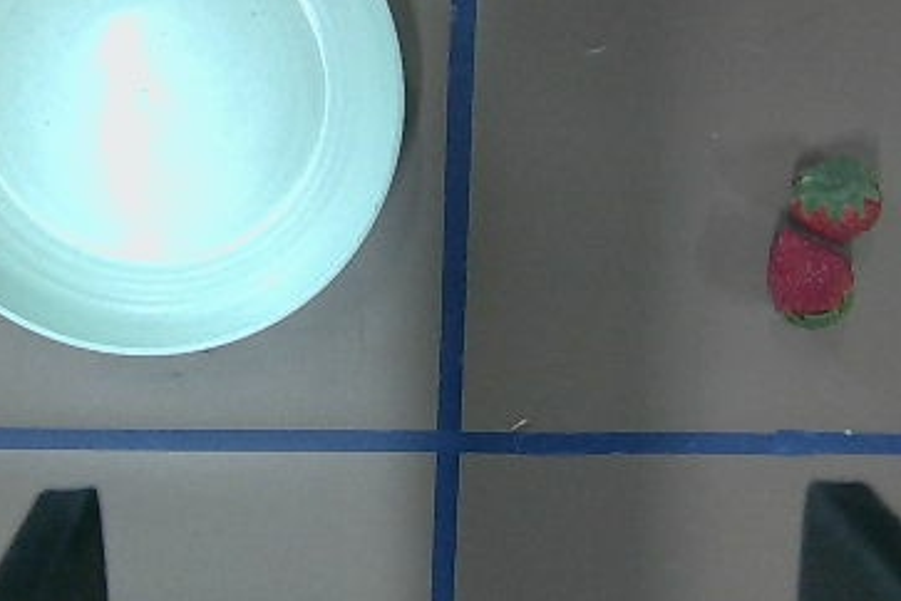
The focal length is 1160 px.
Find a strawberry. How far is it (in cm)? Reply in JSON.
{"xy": [835, 204], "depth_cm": 43.2}
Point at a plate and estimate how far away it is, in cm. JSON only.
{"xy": [135, 63], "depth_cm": 43.9}
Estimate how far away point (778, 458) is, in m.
0.490
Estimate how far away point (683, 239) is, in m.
0.463
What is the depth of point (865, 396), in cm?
48.1
